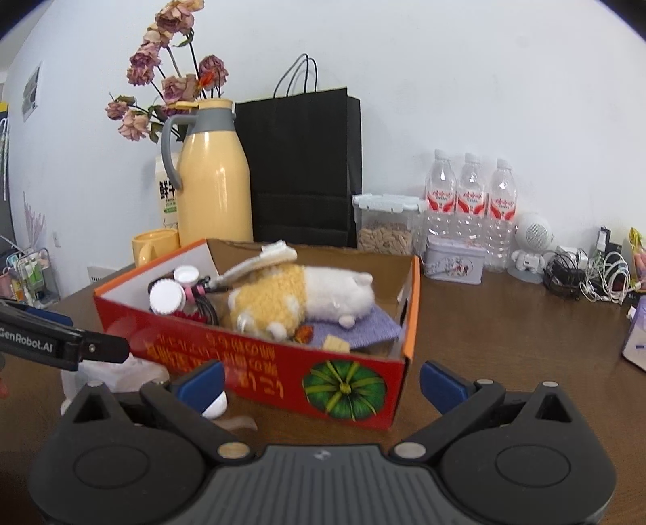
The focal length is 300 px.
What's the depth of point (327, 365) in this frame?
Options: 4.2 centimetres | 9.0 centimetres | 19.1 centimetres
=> 19.1 centimetres
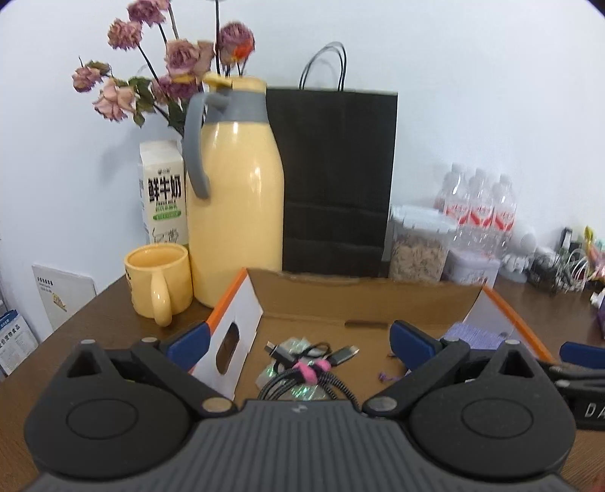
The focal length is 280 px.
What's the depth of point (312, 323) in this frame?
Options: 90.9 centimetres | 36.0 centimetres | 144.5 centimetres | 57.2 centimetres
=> 36.0 centimetres
